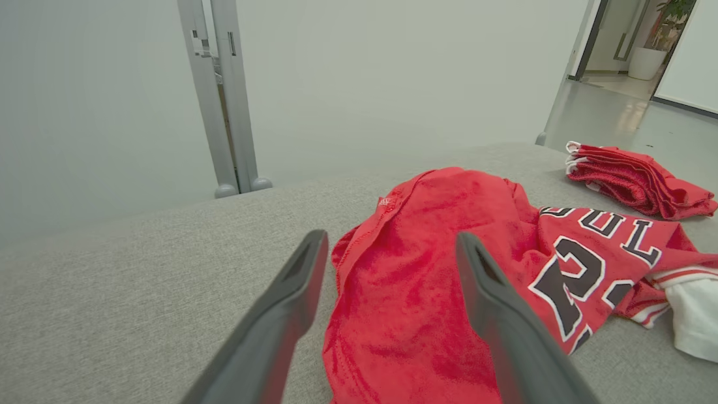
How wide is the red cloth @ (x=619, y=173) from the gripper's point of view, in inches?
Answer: About 2.6 in across.
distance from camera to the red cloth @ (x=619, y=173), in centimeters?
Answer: I'd say 39.1 cm.
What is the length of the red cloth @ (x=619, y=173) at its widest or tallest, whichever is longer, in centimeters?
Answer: Around 19.0 cm long.
